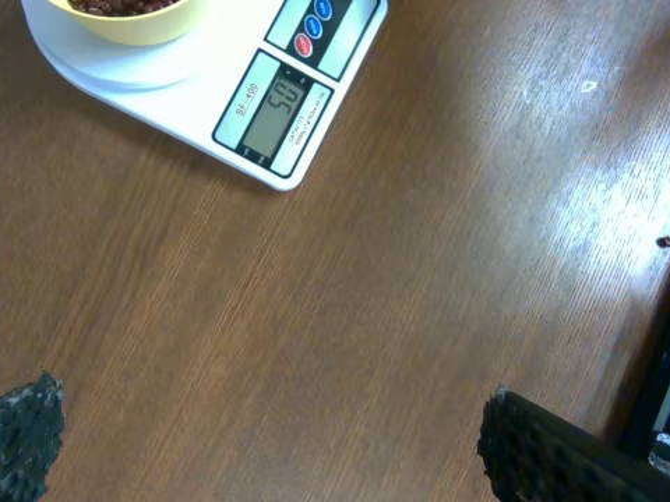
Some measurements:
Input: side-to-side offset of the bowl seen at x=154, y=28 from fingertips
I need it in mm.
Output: Left: 66 mm
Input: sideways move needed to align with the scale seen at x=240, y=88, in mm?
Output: Left: 24 mm
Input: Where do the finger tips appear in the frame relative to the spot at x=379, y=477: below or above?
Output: Above
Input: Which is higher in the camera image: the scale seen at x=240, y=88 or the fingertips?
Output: The scale seen at x=240, y=88
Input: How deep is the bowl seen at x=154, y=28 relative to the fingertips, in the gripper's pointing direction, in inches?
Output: 7.7 in
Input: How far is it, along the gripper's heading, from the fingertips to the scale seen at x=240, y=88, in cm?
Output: 23.1 cm
